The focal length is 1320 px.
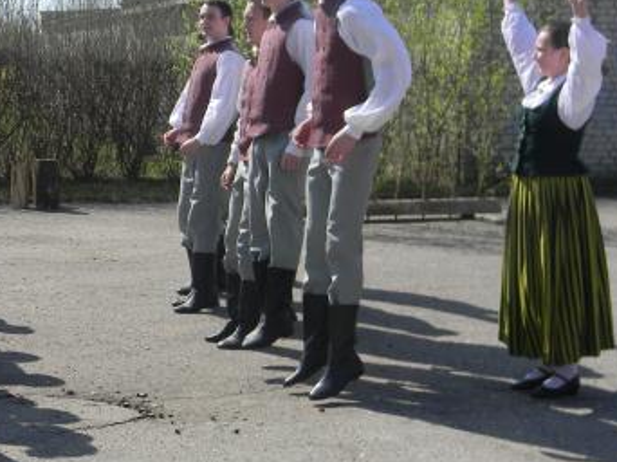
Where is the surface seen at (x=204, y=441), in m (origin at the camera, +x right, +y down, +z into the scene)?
(-0.43, 0.87, 5.47)

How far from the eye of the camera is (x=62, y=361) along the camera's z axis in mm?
6945

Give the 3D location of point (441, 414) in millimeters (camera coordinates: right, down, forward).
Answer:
(602, 833, 6070)

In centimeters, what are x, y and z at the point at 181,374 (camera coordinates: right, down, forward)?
(-65, 73, 672)

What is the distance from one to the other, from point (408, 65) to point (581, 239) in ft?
3.84

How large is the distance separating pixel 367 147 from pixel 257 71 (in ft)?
4.19

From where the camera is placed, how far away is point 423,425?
5.84m

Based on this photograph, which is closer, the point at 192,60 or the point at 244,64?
the point at 244,64

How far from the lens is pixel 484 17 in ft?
50.2

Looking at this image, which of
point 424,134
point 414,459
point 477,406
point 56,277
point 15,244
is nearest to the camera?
point 414,459

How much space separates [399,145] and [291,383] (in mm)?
9590

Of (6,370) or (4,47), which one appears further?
(4,47)

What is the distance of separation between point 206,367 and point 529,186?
1.91 metres

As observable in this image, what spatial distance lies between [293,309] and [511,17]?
254cm

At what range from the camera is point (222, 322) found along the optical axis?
8255mm

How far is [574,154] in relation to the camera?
645 cm

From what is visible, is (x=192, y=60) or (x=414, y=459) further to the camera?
(x=192, y=60)

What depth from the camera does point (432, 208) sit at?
574 inches

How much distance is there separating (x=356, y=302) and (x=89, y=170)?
11.7 m

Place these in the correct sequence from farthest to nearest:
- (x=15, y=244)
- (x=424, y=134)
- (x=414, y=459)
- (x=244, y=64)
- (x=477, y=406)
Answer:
1. (x=424, y=134)
2. (x=15, y=244)
3. (x=244, y=64)
4. (x=477, y=406)
5. (x=414, y=459)

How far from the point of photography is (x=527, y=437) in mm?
5686

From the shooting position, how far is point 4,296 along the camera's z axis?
350 inches

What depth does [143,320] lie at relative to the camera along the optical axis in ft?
26.9
